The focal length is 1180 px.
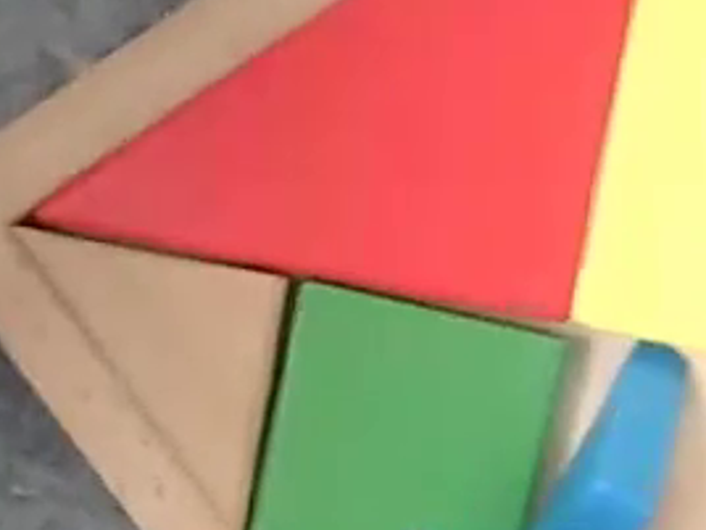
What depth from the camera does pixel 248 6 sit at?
0.506 feet

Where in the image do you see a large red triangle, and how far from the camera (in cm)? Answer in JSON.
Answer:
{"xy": [404, 93], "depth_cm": 15.3}

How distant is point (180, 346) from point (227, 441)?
14mm

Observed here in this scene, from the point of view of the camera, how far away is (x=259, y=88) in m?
0.154

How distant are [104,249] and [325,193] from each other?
29 millimetres

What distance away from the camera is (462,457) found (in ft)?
0.504

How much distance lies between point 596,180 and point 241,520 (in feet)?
0.211

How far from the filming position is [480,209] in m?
0.152

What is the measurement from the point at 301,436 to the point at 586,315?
4.0cm

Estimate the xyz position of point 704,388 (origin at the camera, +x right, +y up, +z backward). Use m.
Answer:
(0.048, -0.017, -0.159)

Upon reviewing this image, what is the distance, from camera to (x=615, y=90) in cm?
15.2

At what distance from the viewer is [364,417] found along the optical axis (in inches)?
6.07

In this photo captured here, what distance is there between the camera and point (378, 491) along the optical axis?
0.154 meters

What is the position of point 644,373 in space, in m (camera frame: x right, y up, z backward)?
(0.039, -0.014, -0.155)

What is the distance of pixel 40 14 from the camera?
0.164 metres

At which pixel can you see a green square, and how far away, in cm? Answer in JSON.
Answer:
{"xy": [404, 425], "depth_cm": 15.4}
